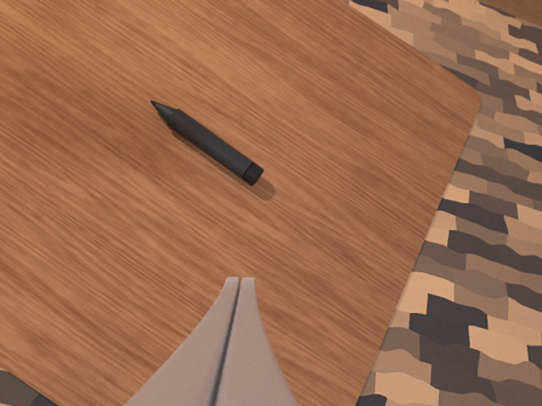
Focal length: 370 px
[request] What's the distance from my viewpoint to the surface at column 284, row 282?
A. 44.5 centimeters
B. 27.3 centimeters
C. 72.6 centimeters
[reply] B
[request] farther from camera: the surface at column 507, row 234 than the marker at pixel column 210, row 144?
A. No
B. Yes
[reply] B
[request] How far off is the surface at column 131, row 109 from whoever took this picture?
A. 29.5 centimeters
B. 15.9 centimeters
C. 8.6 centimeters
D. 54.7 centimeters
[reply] A
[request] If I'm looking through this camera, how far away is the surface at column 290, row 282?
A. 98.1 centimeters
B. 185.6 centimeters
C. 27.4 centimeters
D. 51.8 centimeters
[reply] C
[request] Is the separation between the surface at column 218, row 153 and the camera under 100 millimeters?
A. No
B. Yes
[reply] A
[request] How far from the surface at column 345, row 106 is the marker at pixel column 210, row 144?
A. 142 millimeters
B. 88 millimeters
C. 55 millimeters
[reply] A
